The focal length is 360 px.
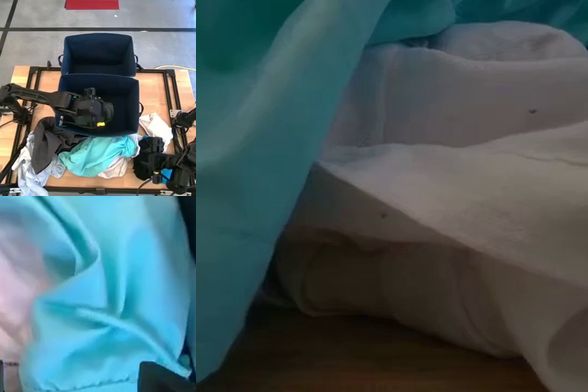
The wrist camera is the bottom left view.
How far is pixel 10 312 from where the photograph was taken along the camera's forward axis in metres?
0.248

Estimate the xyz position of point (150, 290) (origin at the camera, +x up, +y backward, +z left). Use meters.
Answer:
(0.002, -0.210, -0.028)

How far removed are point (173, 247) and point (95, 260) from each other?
0.058 meters

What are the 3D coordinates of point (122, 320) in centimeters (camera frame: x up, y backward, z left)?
(-1.5, -20.4, -1.3)

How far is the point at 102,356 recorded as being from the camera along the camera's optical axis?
0.697 ft

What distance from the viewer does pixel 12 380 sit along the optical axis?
246 millimetres

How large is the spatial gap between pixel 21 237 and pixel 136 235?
8.4cm

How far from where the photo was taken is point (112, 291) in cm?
20.2

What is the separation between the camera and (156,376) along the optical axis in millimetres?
94

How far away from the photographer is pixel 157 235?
0.213 metres

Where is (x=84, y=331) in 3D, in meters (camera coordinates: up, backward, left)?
(-0.021, -0.203, 0.008)

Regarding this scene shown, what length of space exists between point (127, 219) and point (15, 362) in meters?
0.122

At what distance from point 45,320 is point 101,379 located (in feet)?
0.157

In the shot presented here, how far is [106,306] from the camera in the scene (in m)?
0.203

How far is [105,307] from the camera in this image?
0.202m

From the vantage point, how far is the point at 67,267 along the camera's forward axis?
20.8cm

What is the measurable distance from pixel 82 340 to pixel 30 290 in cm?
6.3

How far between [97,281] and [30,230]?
2.11 inches
